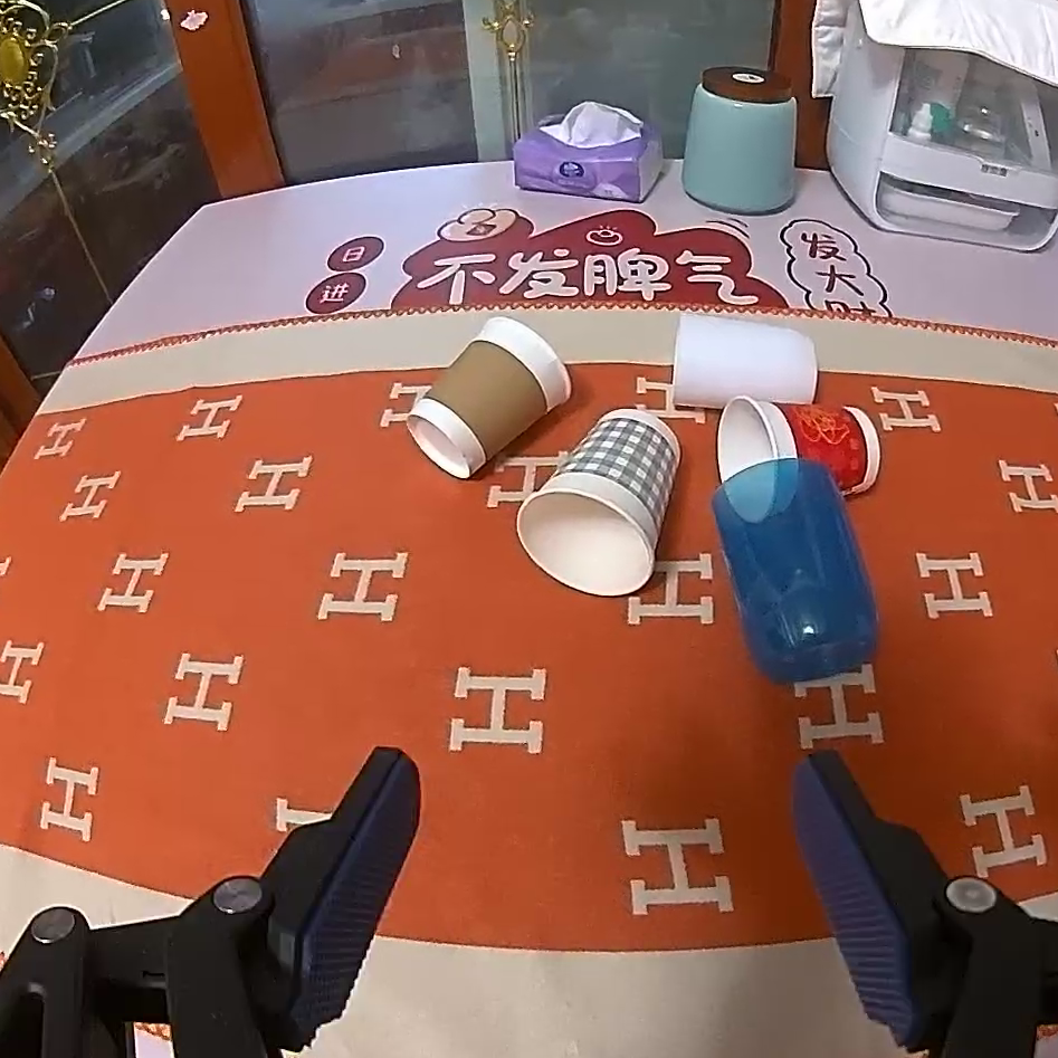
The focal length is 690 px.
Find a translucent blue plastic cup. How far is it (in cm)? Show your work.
Pixel: (796, 568)
Opposite edges: (769, 462), (824, 677)
Apparent size = sqrt((824 - 769)^2 + (677 - 462)^2) = 222 px
Actual size: about 11.6 cm
Distance = focal length * actual size / apparent size = 690 * 11.6 / 222 = 36.1 cm
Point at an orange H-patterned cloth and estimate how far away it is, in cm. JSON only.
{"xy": [219, 582], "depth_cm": 38.6}
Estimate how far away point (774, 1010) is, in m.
0.262
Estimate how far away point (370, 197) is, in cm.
66.7
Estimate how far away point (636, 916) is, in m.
0.289
